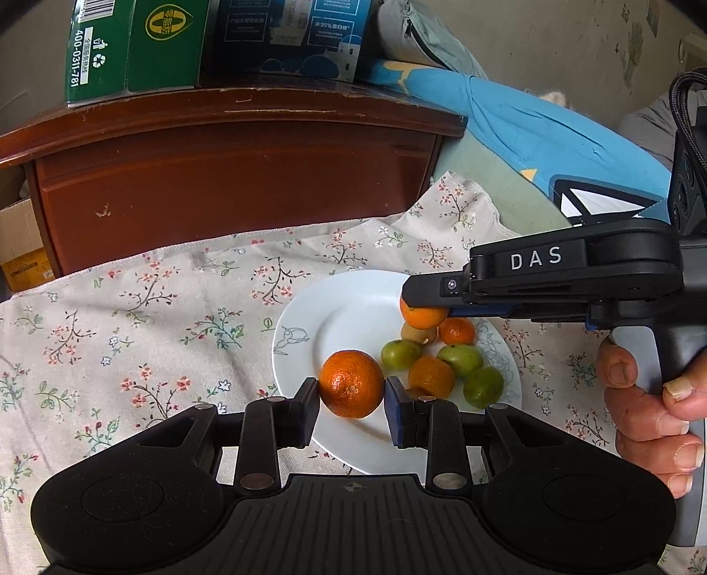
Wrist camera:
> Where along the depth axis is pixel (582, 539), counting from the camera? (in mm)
Looking through the camera, pixel (582, 539) is about 36 millimeters away.
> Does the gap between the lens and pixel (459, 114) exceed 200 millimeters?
Yes.
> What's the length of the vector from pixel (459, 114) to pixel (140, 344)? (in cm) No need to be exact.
The segment joining pixel (459, 114) and pixel (140, 344) has a length of 42 centimeters.
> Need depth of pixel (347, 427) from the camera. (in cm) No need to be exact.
Relative to the camera, pixel (347, 427) sits at a depth of 20 centimeters.
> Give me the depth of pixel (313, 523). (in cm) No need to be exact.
From where the picture was taken, pixel (313, 523) is about 5 centimeters away.
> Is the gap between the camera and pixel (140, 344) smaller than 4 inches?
No.
